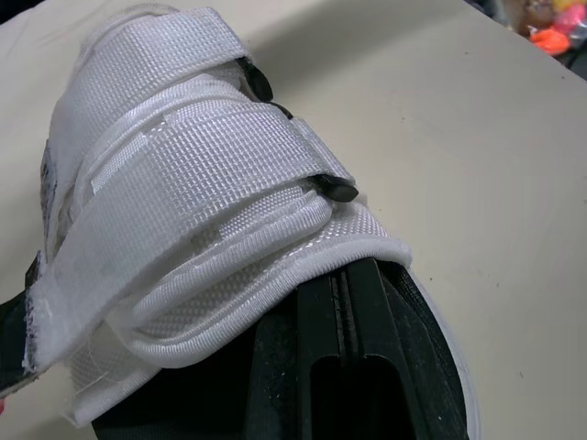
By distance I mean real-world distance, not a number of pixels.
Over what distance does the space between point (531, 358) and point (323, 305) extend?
61 mm

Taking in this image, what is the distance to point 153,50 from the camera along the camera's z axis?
0.090 m

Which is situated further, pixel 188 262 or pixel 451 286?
pixel 451 286

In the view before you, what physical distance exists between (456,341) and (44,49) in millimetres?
464

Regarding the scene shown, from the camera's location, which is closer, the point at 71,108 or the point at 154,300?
the point at 154,300

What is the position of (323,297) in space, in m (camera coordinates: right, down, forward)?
(0.005, 0.014, 0.065)

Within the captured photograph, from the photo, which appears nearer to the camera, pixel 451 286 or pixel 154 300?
pixel 154 300

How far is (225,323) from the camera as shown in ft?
0.218

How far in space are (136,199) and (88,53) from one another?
5.5cm

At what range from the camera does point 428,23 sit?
0.608 feet

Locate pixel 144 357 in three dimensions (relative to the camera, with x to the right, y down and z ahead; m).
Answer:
(-0.030, 0.028, 0.072)

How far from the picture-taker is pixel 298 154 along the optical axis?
7.5 cm

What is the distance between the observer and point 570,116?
0.125 m

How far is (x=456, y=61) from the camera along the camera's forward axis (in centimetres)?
16.1

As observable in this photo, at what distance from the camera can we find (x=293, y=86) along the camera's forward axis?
187 millimetres

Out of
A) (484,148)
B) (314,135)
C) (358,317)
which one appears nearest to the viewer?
(358,317)

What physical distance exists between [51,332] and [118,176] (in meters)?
0.038

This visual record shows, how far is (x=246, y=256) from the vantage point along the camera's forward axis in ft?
0.215

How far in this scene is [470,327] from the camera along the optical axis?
0.096 meters

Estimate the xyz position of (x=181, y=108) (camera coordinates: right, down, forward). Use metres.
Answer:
(-0.026, -0.026, 0.082)

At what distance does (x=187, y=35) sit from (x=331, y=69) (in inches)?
4.25

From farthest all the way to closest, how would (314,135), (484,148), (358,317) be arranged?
1. (484,148)
2. (314,135)
3. (358,317)

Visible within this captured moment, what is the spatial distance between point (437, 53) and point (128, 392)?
18.1 cm
